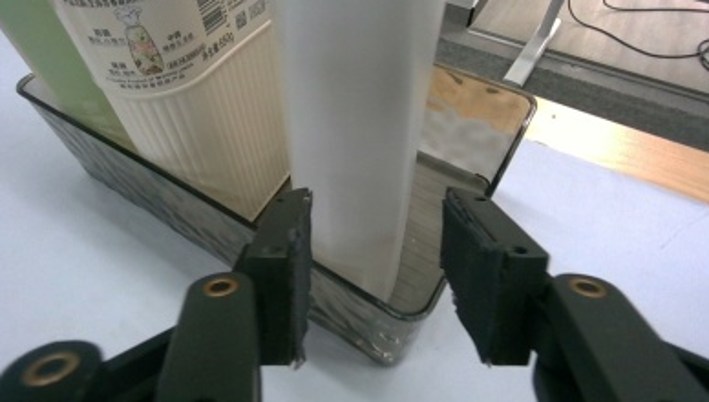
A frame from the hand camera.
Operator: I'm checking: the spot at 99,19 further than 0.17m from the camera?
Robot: no
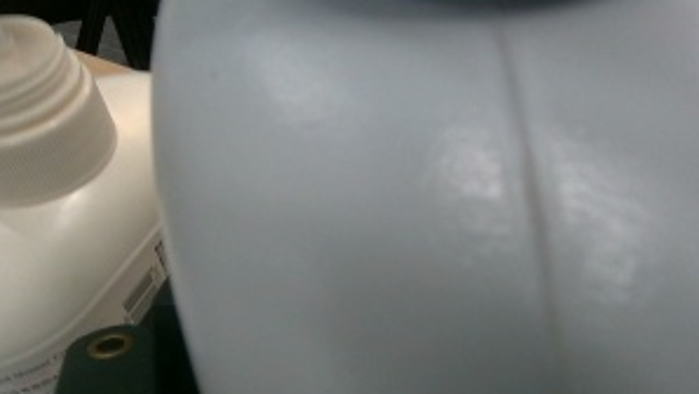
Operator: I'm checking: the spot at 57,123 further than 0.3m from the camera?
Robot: no
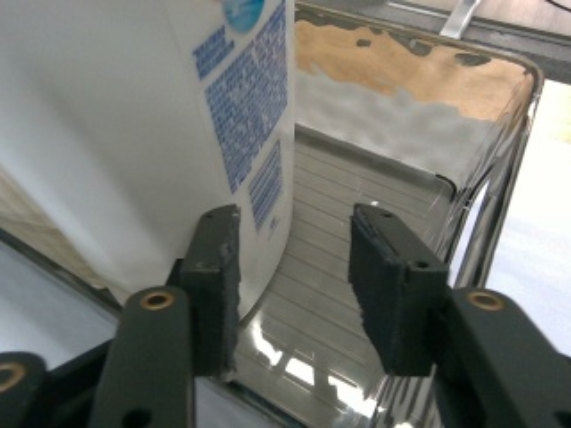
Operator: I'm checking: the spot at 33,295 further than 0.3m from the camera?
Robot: no
